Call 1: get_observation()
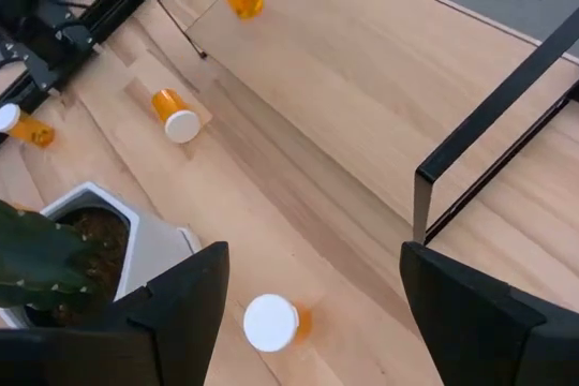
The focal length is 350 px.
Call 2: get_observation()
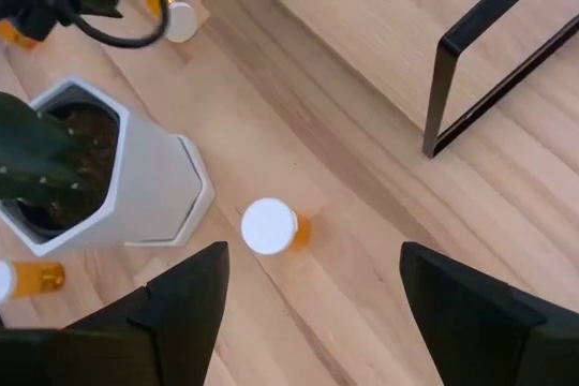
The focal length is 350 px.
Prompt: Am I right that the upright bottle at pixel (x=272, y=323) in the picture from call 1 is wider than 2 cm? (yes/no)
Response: Yes.

